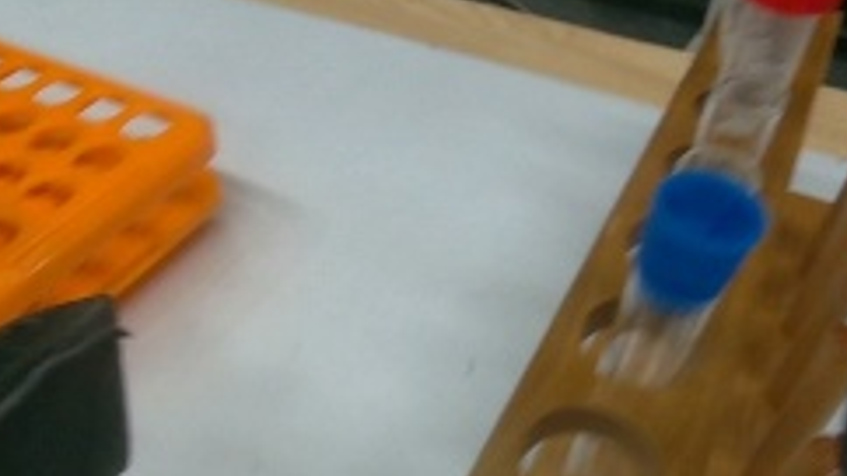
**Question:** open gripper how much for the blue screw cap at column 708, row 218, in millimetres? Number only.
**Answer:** 15

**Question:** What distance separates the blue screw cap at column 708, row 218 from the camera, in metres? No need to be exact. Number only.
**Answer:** 0.11

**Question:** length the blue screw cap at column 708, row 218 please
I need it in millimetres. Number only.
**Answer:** 22

